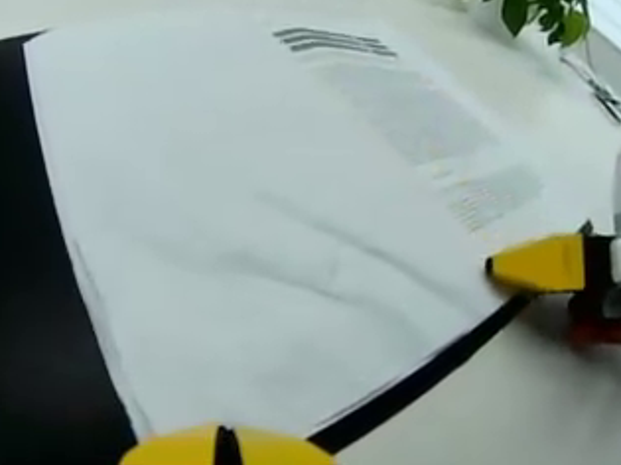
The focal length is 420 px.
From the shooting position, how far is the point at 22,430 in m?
0.095

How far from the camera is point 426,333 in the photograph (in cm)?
16.5

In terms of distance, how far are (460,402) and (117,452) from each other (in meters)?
0.135

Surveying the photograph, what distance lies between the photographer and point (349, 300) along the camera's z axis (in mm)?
165

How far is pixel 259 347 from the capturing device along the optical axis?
0.459 feet

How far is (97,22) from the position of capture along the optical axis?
0.264 m

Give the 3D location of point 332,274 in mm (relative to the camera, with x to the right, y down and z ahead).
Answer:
(9, 17, 171)

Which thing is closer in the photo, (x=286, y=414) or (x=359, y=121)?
(x=286, y=414)

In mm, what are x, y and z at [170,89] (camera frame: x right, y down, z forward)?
(-79, -85, 223)

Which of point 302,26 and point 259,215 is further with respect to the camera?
point 302,26

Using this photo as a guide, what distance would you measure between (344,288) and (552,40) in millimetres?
963

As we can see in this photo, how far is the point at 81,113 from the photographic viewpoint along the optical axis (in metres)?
0.190

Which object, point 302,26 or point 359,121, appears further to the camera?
point 302,26

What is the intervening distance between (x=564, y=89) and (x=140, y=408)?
886mm

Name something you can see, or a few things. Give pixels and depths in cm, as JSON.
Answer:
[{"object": "blank page", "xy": [239, 199], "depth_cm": 18.2}]

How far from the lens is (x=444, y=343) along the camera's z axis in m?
0.165

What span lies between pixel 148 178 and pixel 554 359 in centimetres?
23.3

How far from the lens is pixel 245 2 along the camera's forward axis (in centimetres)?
37.5
